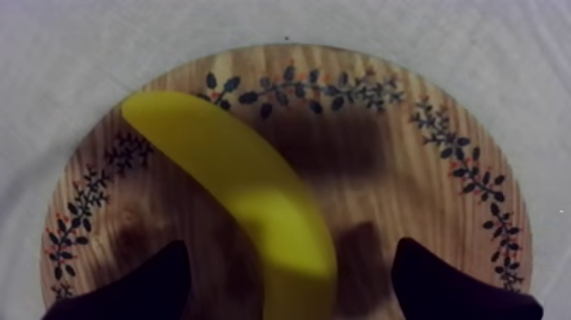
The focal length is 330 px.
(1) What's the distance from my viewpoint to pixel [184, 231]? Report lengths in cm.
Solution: Pixel [184, 231] is at a depth of 17.1 cm.
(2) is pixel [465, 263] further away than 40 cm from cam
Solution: no
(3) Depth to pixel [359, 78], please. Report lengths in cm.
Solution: In camera coordinates, pixel [359, 78] has a depth of 16.1 cm.
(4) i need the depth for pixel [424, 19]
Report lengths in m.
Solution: From the viewpoint of this photo, pixel [424, 19] is 0.172 m away.
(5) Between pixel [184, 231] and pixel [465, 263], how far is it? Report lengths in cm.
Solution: The vector from pixel [465, 263] to pixel [184, 231] has a length of 16.8 cm.
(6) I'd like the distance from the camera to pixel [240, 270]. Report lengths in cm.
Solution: Looking through the camera, pixel [240, 270] is about 17.4 cm away.
